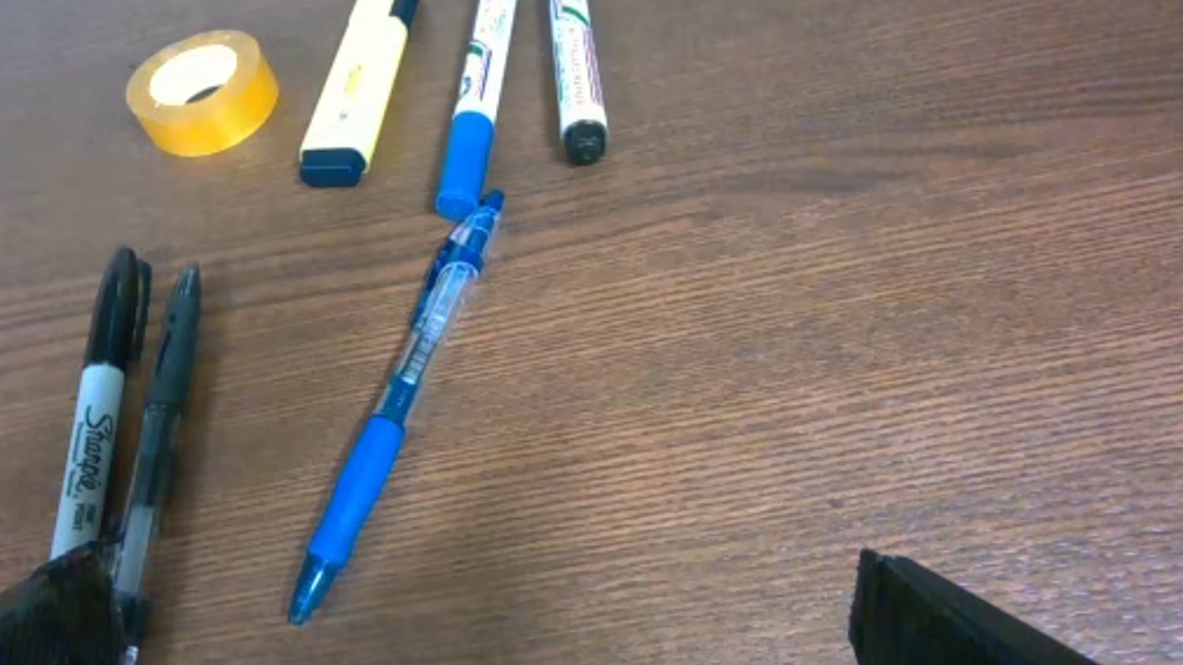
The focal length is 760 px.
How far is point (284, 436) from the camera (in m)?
0.225
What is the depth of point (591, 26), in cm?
30.7
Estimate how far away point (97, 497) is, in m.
0.214
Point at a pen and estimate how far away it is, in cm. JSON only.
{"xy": [460, 258], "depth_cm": 23.9}
